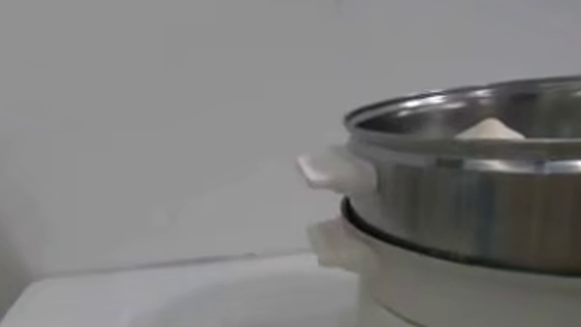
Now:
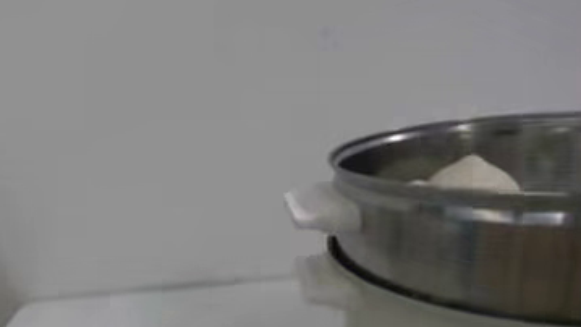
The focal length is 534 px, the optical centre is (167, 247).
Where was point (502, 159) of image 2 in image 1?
[521, 123]
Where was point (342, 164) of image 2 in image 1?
[357, 125]
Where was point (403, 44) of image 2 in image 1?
[418, 13]
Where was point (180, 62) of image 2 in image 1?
[190, 33]
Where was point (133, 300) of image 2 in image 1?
[143, 276]
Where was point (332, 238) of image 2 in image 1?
[346, 200]
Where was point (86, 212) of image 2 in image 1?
[96, 188]
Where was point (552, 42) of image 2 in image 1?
[572, 10]
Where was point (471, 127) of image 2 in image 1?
[490, 92]
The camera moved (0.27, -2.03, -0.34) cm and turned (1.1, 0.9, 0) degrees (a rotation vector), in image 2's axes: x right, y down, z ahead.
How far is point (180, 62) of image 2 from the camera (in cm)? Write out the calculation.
Match in image 1: (190, 33)
Lens distortion: small
Without the rotation = (190, 33) rotated by (-1.1, -0.9, 0) degrees = (181, 45)
Parallax in y = 45 - 62 = -17 px
Pixels from centre = 45 - 247 = -202 px
Depth = (focal length * move down - pixels from centre * move ahead) / parallax = (534 * (-2.03) - (-202) * (-0.34)) / (-17) = (-1084.02 - 68.68) / (-17) = -1152.7 / (-17) = 67.8 cm
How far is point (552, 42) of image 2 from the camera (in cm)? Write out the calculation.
Match in image 1: (572, 10)
Lens distortion: too large to triangulate
Depth ≈ 63.5 cm
